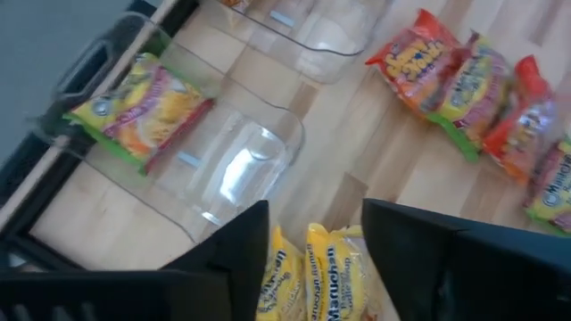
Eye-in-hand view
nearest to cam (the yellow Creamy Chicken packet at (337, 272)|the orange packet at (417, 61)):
yellow Creamy Chicken packet
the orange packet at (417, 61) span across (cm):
12
